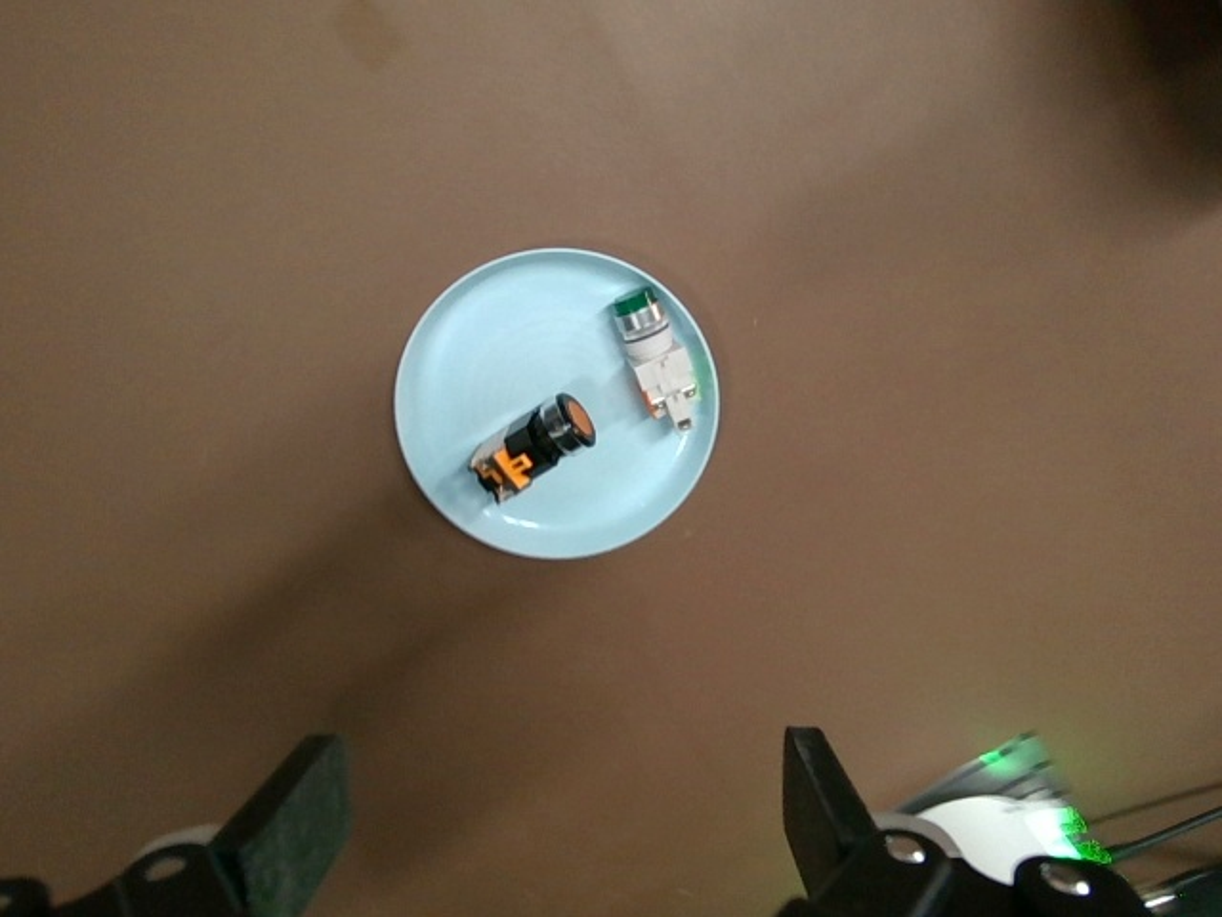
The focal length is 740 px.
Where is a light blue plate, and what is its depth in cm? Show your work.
Location: (520, 333)
Edges: (396, 403), (716, 403)
Apparent size = 716 - 396 = 320 px
Physical size ~ 18.3 cm
Distance = focal length * physical size / apparent size = 740 * 18.3 / 320 = 42.3 cm
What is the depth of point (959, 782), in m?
0.584
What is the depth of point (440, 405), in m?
0.427
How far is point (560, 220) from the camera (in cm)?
40.1
